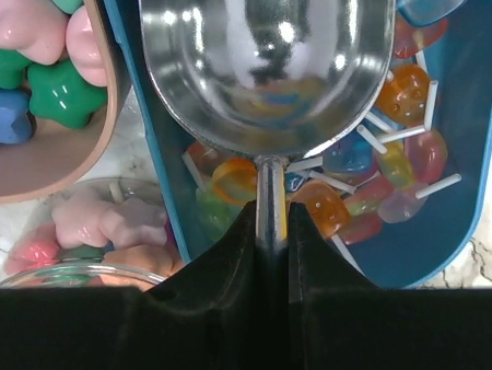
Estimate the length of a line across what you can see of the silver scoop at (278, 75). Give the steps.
Real span ≈ 5.8 cm
Endpoints: (151, 75), (384, 75)
Apparent span = 384 − 151 = 233 px
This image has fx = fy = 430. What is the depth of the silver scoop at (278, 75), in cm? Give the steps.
Depth = focal length × real span / apparent span = 430 × 5.8 / 233 = 10.7 cm
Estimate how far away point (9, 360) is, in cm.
3.1
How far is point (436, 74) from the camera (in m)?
0.15
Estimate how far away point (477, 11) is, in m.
0.12
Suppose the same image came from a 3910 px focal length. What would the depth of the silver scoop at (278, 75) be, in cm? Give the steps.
Depth = focal length × real span / apparent span = 3910 × 5.8 / 233 = 97.3 cm
